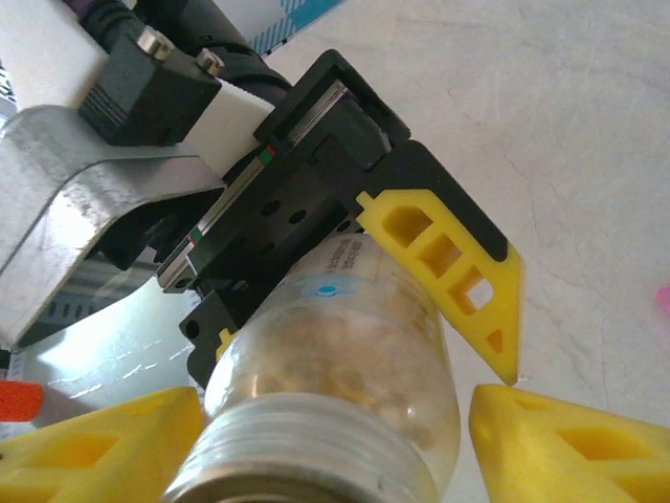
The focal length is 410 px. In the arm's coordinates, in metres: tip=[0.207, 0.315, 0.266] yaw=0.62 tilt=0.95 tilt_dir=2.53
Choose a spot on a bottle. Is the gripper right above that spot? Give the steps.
Bottle: pixel (331, 406)
Going straight down, the gripper lands at: (336, 408)
Offset right in the picture ≈ 0.010 m
Offset up in the picture ≈ -0.001 m
Picture right, in the arm's axes = (cos(yaw), sin(yaw)) = (cos(0.62), sin(0.62)) = (0.814, 0.581)
Picture up, in the arm's axes = (-sin(yaw), cos(yaw)) = (-0.581, 0.814)
Move = offset right * picture right + offset up * picture up = 0.010 * (0.814, 0.581) + (-0.001) * (-0.581, 0.814) = (0.009, 0.005) m
Goal = tip + move = (0.207, 0.315) + (0.009, 0.005) = (0.216, 0.320) m
Distance to move = sqrt(0.009^2 + 0.005^2) = 0.010 m
Lined up (within 0.02 m)? 0.010 < 0.02, so yes
